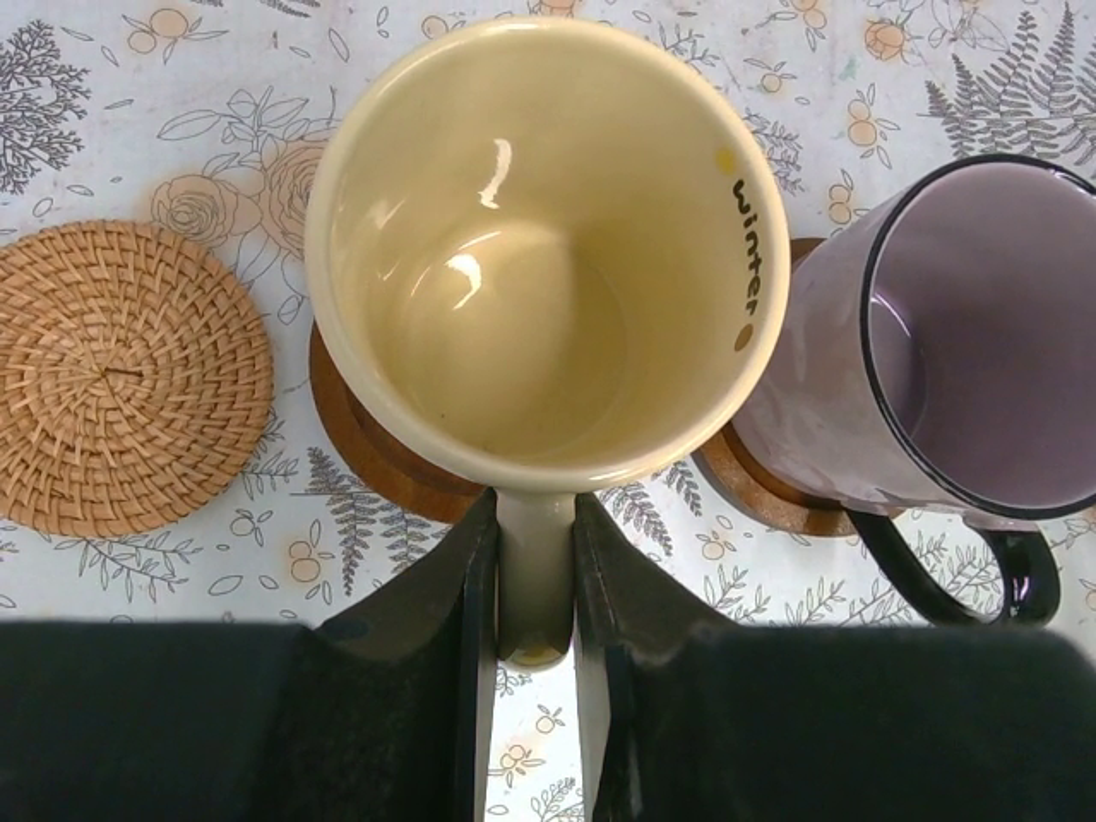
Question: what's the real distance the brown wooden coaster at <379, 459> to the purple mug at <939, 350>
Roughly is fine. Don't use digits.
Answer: eight inches

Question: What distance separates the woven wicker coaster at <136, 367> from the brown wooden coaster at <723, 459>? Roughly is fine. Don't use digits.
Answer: eight inches

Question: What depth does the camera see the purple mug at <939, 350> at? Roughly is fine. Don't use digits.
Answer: nine inches

